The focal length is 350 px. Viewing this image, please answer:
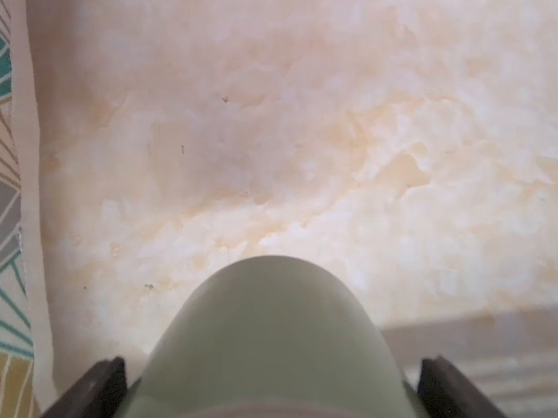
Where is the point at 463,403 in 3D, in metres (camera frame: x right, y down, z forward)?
(0.041, 0.040, 0.082)

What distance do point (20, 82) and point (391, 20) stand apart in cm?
26.2

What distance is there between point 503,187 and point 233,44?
0.754 feet

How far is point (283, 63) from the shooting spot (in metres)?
0.268

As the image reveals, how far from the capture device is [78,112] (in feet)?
0.853

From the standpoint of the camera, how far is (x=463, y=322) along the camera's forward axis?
265mm

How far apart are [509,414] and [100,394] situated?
28.5cm

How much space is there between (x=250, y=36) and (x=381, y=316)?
8.73 inches

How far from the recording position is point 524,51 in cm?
27.4

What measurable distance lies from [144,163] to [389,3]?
22.5cm

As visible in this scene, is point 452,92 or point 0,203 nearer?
point 0,203

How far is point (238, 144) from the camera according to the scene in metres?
0.264

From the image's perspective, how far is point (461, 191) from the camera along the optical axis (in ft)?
0.880

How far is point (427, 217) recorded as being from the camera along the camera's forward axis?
267 millimetres

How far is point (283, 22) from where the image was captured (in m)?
0.269

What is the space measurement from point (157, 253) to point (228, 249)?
0.052 m

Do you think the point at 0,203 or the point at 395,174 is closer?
the point at 0,203

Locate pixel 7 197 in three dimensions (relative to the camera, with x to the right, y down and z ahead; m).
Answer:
(-0.139, -0.006, 0.176)

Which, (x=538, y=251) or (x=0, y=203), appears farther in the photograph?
(x=538, y=251)

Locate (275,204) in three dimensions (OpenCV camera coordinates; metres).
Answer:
(-0.003, -0.004, 0.263)

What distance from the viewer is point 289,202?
0.264m
